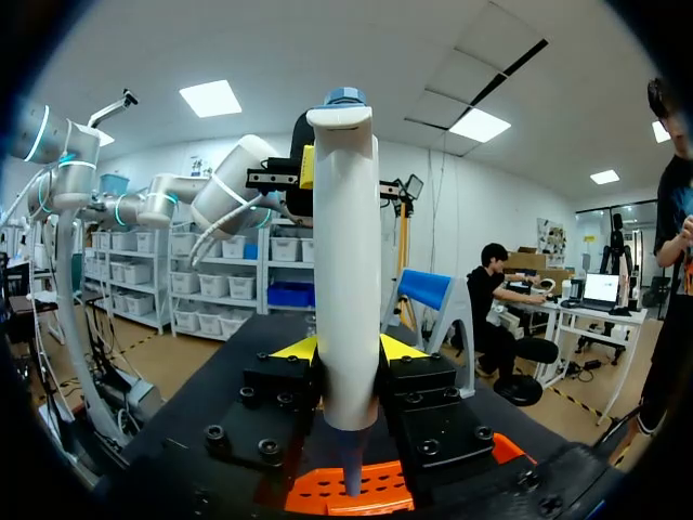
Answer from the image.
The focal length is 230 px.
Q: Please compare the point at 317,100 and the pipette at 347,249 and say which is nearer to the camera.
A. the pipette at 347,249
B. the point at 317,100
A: A
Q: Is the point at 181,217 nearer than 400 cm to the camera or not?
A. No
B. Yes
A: B
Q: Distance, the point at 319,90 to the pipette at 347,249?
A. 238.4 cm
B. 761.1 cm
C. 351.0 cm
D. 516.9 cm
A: A
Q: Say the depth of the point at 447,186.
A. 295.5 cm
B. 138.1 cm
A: A
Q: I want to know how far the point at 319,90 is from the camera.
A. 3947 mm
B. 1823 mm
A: B
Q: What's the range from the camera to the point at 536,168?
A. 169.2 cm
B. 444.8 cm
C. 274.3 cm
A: C
